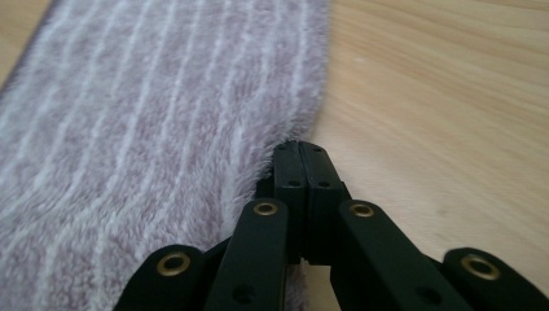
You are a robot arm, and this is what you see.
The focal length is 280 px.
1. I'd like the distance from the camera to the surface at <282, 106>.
Around 106mm.
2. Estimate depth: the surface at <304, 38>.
Around 131mm.
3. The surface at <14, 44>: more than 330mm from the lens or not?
Nope.
